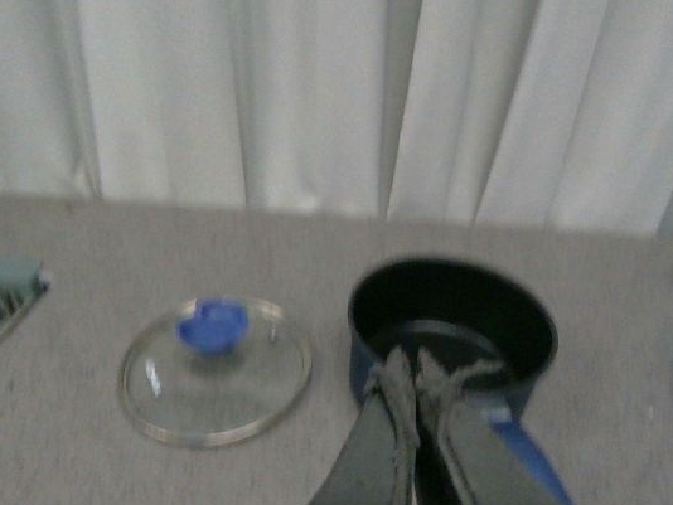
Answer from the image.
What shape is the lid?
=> The lid is round.
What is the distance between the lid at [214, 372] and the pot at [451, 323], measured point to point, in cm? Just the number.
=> 23.3
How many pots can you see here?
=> There is one pot.
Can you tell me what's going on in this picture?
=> A gripper reaches toward a dark pot with a blue handle on a greyish surface, with a clear lid lying to its left and pale curtains behind.
